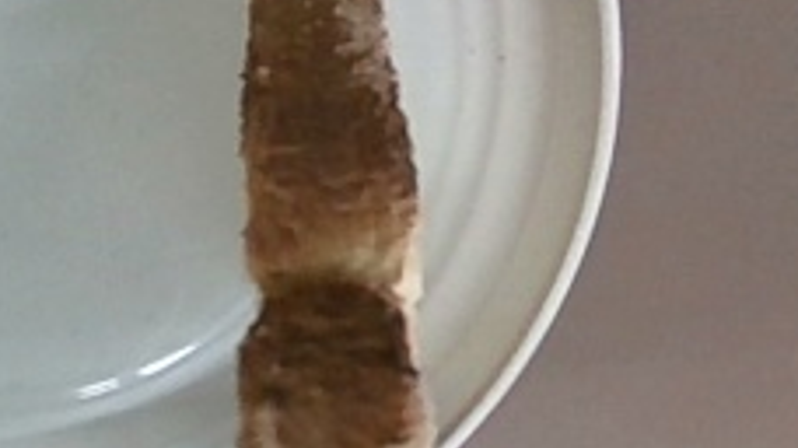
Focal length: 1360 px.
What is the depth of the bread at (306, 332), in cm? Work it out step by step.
Actual size ≈ 1.4 cm
Opposite edges: (245, 337), (412, 326)
Apparent size = √((412 - 245)² + (337 - 326)²) = 167 px
Depth = focal length · actual size / apparent size = 1360 · 1.4 / 167 = 11.4 cm
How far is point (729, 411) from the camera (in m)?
0.316
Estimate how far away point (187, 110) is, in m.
0.218
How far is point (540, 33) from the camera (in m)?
0.234
